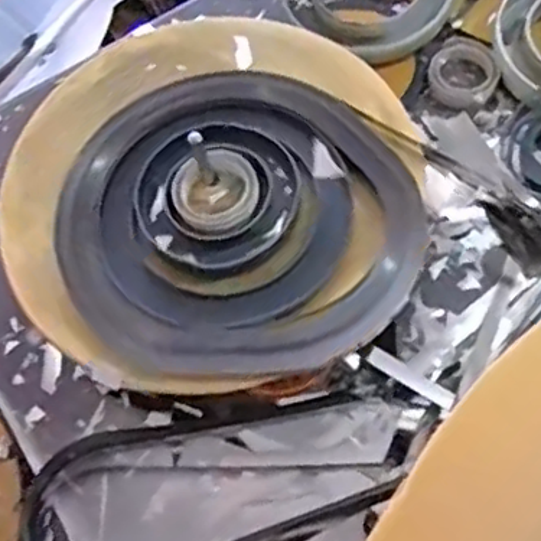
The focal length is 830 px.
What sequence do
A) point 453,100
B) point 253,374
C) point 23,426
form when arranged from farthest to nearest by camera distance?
1. point 453,100
2. point 23,426
3. point 253,374

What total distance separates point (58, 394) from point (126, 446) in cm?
6.4

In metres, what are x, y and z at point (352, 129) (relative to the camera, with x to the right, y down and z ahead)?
(0.058, -0.100, 0.575)

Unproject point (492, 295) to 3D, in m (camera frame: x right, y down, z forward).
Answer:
(0.158, 0.018, 0.580)

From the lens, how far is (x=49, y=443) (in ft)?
1.90

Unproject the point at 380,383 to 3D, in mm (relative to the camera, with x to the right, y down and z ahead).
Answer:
(74, 75, 563)

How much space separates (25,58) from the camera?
0.94 m

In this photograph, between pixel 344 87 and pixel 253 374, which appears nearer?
pixel 253 374

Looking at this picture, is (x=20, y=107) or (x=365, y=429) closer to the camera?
(x=365, y=429)

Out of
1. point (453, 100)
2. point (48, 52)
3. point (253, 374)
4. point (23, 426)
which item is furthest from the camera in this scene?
point (48, 52)

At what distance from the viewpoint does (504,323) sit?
0.57m

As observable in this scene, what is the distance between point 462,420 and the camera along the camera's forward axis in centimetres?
49.0

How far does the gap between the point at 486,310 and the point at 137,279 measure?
241 millimetres

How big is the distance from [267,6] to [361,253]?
281 millimetres

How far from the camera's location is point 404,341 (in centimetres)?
57.1

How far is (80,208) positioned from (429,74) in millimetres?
295

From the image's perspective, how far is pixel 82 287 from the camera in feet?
1.84

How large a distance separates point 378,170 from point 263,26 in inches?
6.24

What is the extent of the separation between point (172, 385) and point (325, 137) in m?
0.20

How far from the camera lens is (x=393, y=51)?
654 mm

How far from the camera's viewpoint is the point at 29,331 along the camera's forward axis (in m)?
0.60

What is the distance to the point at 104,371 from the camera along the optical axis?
0.54m
